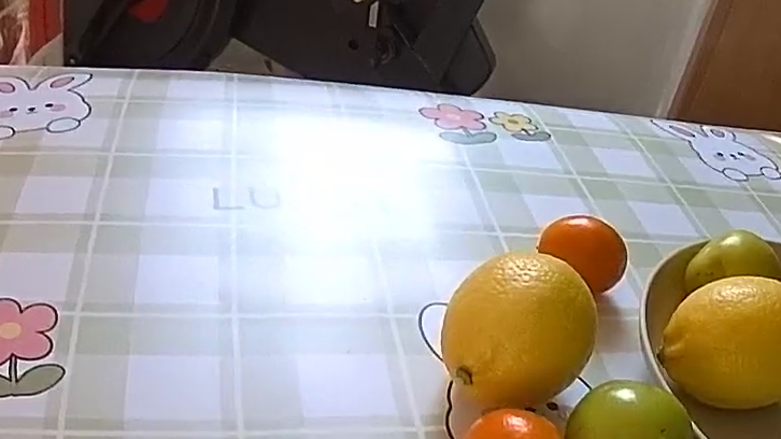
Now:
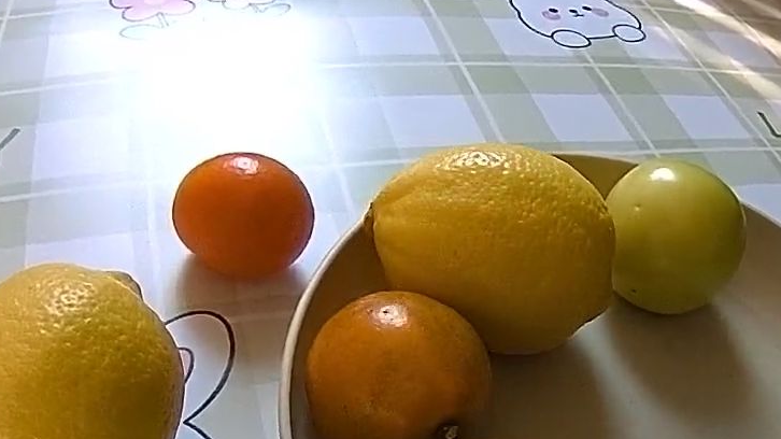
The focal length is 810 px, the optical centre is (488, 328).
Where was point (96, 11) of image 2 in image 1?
[415, 117]
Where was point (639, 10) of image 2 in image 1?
[774, 156]
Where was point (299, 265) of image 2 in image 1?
[609, 293]
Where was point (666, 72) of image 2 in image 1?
out of view
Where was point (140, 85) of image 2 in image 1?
[469, 173]
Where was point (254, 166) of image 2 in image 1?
[598, 224]
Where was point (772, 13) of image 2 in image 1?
out of view
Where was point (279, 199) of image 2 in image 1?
[613, 246]
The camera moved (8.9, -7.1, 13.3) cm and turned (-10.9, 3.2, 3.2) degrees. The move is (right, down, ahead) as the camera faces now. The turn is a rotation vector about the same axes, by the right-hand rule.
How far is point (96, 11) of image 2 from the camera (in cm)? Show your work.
Same point in image 1: (415, 117)
Lens distortion: too large to triangulate
Depth by eye ~ 29.3 cm
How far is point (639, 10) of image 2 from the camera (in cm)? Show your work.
Same point in image 1: (774, 156)
Lens distortion: too large to triangulate
Depth by eye ~ 39.3 cm
